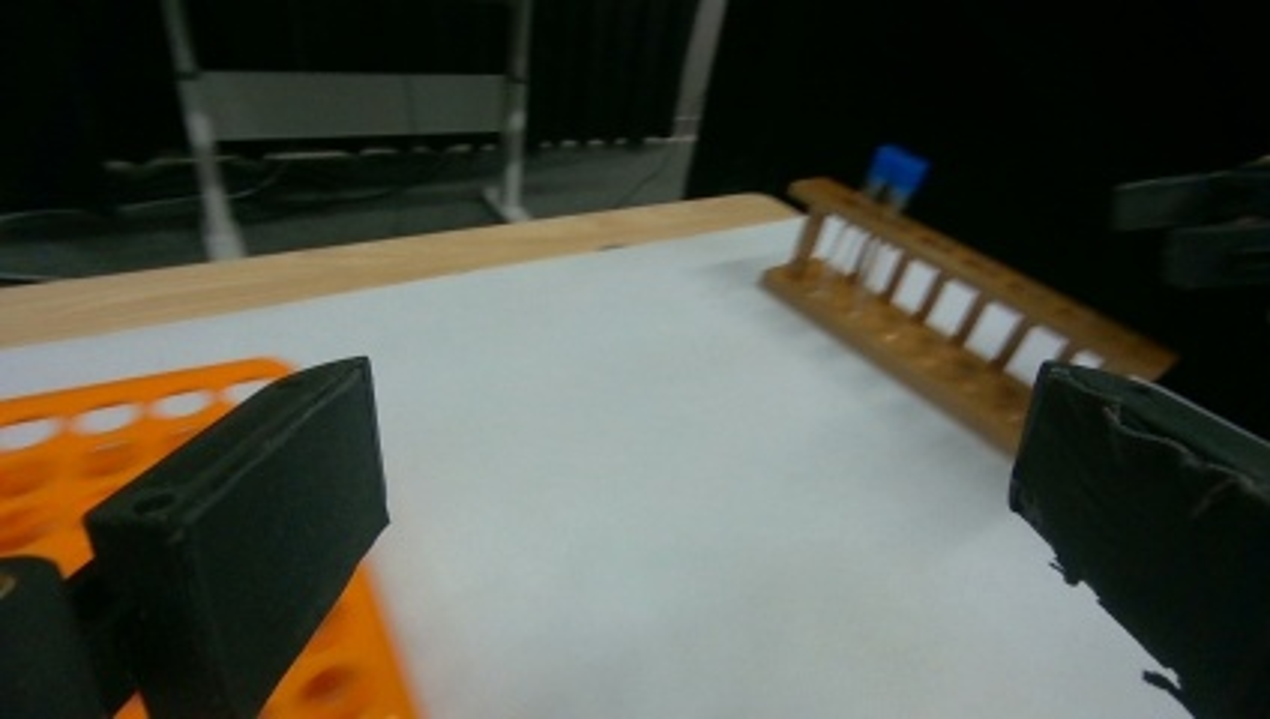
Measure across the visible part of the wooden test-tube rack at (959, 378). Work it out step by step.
Real span ≈ 9.2 cm
Edge pixels: (919, 394), (990, 259)
Span in pixels = sqrt((990 - 919)^2 + (394 - 259)^2) = 153 px
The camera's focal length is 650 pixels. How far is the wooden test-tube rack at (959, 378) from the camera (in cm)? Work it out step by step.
Distance from the camera = focal length * real span / span in pixels = 650 * 9.2 / 153 = 39.1 cm
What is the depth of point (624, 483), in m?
0.312
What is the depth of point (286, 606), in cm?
6.8
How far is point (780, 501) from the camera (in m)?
0.320
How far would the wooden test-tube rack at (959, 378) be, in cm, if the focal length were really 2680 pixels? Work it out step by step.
Distance from the camera = focal length * real span / span in pixels = 2680 * 9.2 / 153 = 161.2 cm
